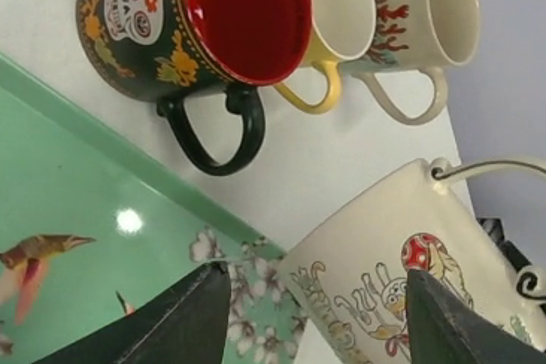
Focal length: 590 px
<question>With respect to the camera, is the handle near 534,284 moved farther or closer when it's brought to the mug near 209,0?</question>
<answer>farther</answer>
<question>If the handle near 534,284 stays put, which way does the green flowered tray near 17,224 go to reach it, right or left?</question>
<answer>right</answer>
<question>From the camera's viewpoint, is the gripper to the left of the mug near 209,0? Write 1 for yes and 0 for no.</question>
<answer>0</answer>
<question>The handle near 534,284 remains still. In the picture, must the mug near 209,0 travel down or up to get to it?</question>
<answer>down</answer>
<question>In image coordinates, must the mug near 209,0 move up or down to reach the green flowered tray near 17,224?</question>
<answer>down</answer>
